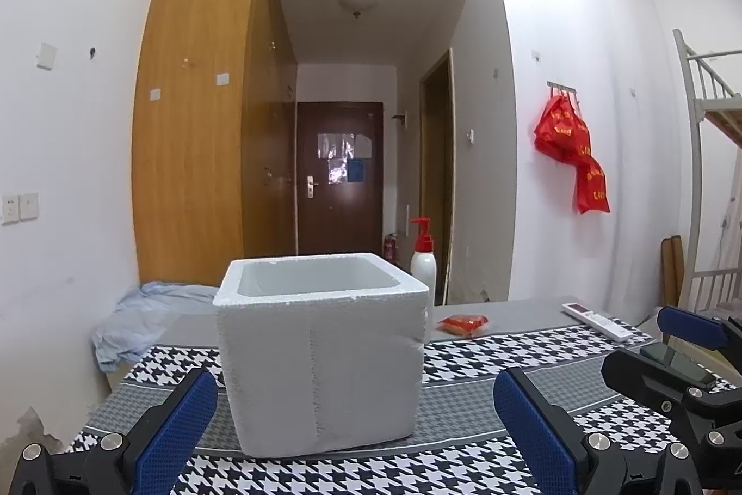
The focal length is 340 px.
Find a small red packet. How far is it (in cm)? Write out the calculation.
Location: (462, 324)
Edge pixels: (437, 326), (486, 326)
Apparent size = 486 - 437 = 49 px
True size: about 8.7 cm
Distance from the camera = focal length * true size / apparent size = 340 * 8.7 / 49 = 60.4 cm
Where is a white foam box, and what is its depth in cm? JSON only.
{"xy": [322, 356], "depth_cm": 26.3}
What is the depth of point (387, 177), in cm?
393.4
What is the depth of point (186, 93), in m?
1.272
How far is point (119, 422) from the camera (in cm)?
29.4
